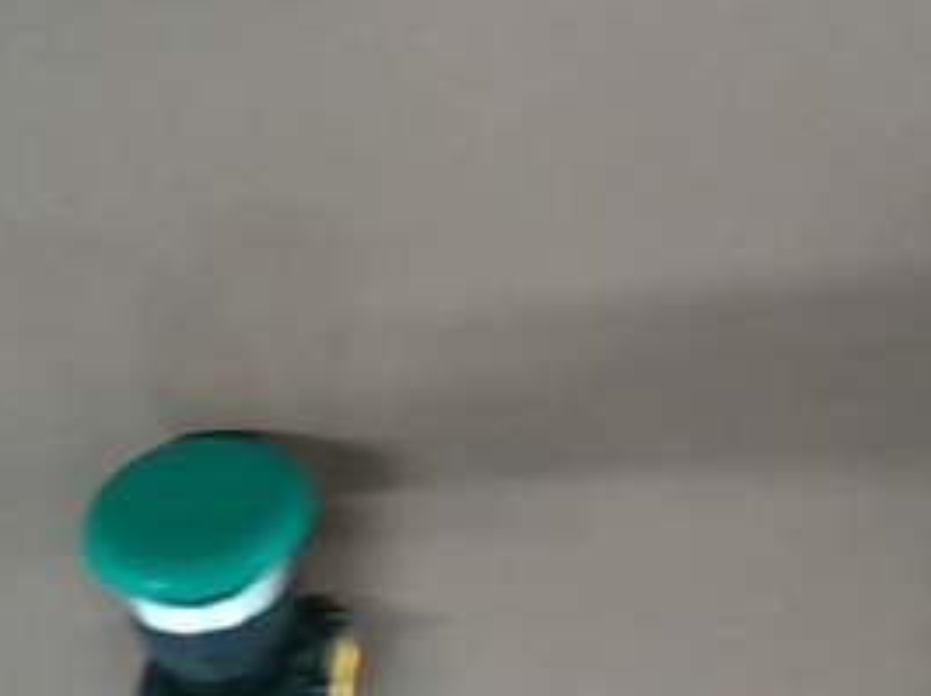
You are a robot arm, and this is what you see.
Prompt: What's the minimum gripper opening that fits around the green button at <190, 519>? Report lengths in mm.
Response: 38 mm.

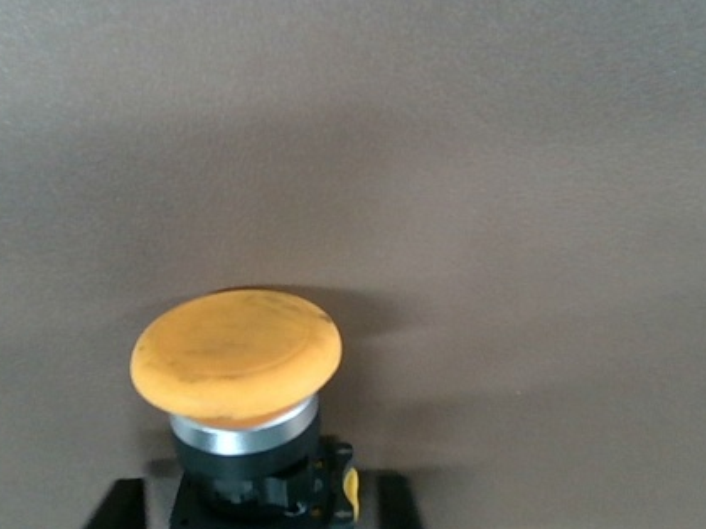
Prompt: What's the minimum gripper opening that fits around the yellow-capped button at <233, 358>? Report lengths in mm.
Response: 37 mm.

